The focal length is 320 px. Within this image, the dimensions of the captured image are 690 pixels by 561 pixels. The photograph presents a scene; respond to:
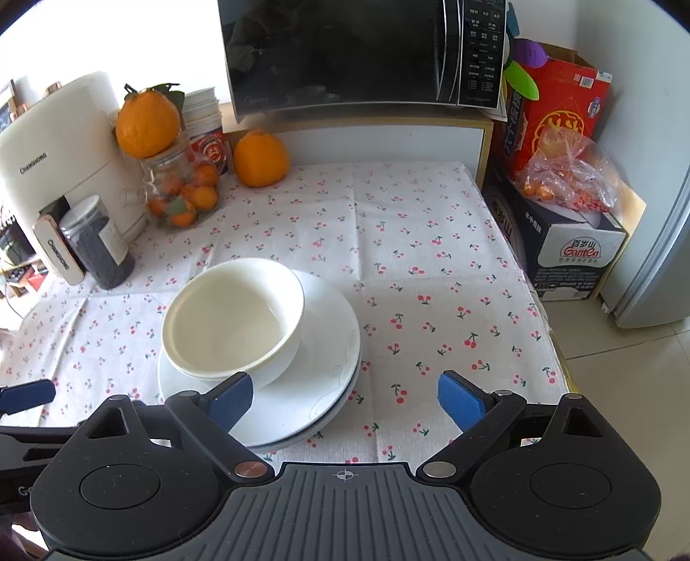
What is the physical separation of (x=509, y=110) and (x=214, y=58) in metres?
0.650

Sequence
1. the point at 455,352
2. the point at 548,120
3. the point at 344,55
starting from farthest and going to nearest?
the point at 548,120, the point at 344,55, the point at 455,352

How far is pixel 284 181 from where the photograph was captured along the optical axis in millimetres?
515

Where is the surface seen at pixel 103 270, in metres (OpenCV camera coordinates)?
(-0.333, -0.038, 0.350)

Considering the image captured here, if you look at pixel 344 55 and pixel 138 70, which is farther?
pixel 138 70

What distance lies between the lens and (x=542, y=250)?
23.10 inches

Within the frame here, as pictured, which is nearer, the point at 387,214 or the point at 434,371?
the point at 434,371

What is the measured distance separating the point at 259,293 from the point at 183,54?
1.738ft

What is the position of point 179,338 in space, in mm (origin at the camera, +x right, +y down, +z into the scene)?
(-129, 32, 227)

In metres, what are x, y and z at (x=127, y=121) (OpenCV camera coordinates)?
(-0.286, -0.231, 0.304)

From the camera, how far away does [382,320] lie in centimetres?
31.8

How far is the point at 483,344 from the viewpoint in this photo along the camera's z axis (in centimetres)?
29.1

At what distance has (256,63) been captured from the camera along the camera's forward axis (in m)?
0.388

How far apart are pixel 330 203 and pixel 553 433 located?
443 millimetres

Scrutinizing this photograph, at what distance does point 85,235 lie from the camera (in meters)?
0.308

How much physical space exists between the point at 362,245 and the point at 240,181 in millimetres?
275

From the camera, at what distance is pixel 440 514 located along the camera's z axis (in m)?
0.044

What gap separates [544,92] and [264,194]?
0.604 m

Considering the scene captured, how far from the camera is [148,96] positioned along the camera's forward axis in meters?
0.309

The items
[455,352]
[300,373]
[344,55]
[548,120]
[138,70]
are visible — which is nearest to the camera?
[300,373]

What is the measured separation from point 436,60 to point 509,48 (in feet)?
0.514

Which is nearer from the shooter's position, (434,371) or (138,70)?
(434,371)

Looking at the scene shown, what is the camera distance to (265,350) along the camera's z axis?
25.0cm
